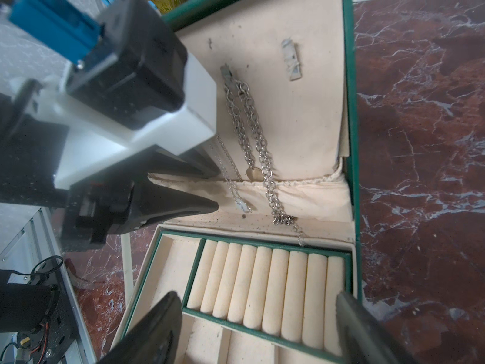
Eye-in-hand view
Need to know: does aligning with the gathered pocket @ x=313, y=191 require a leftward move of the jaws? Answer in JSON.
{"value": false}
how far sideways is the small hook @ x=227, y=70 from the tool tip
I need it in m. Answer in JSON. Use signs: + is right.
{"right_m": -0.022}
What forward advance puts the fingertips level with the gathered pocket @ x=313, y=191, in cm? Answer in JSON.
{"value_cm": 8.3}
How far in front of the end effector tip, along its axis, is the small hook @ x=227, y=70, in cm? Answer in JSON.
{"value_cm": 9.3}
